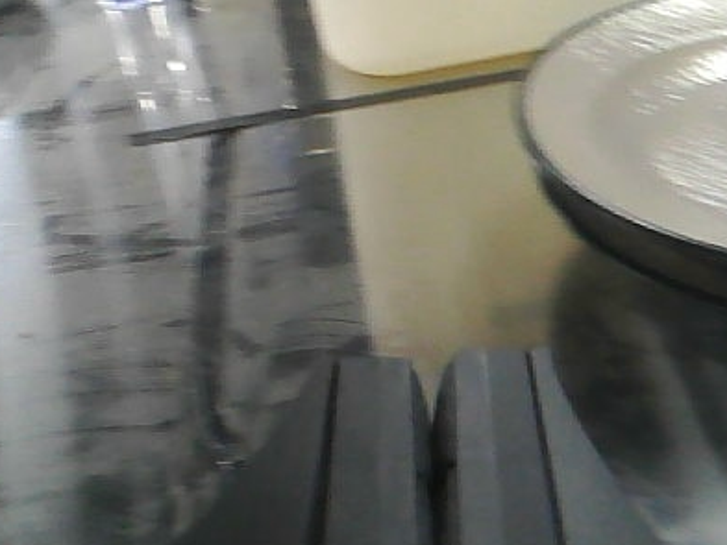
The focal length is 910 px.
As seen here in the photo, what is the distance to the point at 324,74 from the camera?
541mm

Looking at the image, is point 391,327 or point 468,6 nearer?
point 391,327

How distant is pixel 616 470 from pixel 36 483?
0.588ft

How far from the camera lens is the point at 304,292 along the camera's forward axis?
1.209 feet

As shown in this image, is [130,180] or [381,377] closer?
[381,377]

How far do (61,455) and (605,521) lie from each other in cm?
26.0

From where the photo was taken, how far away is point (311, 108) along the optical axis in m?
0.509

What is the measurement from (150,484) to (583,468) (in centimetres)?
22.9

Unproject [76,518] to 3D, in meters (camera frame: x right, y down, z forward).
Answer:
(-0.084, 0.072, 0.284)

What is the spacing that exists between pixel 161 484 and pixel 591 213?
0.536ft

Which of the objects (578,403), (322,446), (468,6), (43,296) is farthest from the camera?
(468,6)

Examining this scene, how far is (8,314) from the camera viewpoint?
0.387m

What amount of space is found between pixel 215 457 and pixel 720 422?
0.157m

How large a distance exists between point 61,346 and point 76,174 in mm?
153

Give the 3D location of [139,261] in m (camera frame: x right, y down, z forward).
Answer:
(-0.097, -0.005, 0.407)

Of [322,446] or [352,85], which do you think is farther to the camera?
[352,85]

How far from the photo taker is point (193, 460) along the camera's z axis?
301mm

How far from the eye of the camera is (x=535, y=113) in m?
0.347

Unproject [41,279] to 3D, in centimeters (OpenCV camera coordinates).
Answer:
(-13.8, 0.2, 40.7)

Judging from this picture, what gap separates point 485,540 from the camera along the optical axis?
3.13 inches

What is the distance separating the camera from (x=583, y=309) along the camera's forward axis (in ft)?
1.055

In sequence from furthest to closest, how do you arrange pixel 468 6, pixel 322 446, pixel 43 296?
pixel 468 6 > pixel 43 296 > pixel 322 446

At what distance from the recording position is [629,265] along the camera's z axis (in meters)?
0.327
